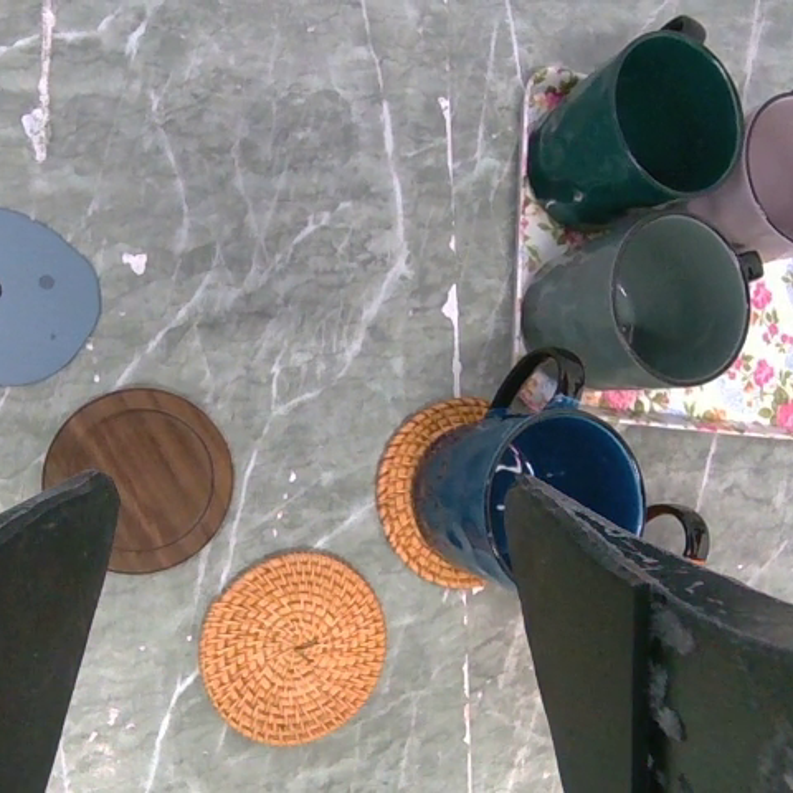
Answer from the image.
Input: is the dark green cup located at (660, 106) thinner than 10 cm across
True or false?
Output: true
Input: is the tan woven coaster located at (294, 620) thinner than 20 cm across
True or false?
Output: true
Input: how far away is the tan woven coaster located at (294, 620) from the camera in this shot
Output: It's 37.0 cm away.
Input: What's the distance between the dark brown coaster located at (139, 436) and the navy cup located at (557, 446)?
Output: roughly 21.1 cm
